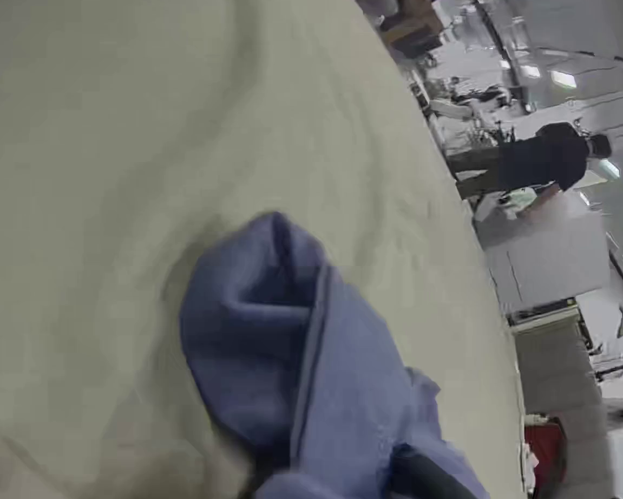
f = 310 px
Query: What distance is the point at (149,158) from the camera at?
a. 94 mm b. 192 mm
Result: a.
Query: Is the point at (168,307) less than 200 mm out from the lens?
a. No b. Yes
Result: b.
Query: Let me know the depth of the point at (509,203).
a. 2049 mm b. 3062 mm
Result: b.
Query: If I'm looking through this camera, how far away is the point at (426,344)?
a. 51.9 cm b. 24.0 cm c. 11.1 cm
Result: b.
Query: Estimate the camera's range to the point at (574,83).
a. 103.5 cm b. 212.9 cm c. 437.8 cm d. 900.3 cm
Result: c.
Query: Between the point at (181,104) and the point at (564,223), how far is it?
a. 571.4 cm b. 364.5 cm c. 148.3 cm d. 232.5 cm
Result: b.
